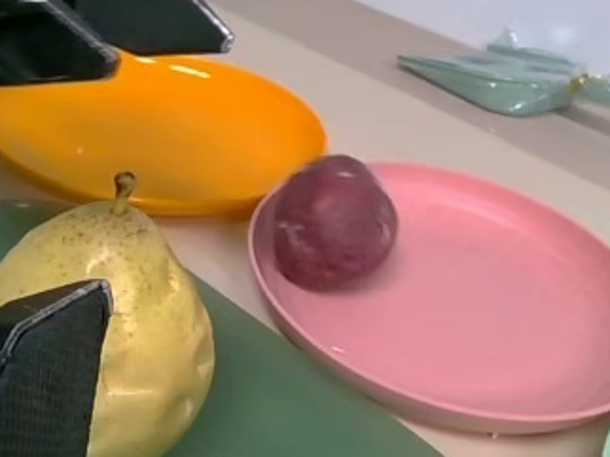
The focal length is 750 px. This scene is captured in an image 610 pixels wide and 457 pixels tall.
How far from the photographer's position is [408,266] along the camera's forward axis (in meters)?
0.374

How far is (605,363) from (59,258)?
0.232 metres

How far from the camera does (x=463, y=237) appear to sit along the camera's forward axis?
40.7cm

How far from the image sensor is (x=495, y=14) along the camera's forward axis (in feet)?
2.382

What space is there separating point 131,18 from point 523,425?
0.654 feet

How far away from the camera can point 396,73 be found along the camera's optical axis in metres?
0.642

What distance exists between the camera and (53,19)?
149 mm

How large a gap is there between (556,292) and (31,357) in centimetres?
33.5

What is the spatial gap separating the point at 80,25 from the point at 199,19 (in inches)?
3.06

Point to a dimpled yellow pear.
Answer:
(108, 357)

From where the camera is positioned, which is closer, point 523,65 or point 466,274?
point 466,274

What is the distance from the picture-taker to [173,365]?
0.687 ft

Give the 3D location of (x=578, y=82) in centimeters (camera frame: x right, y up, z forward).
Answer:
(22.7, 12.1, 62.5)

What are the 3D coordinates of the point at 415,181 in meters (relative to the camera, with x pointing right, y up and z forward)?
(0.064, 0.027, 0.432)

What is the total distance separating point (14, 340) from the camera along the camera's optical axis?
0.073 m

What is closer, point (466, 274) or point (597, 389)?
point (597, 389)

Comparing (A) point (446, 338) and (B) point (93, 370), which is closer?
(B) point (93, 370)

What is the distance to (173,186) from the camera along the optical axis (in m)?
0.396
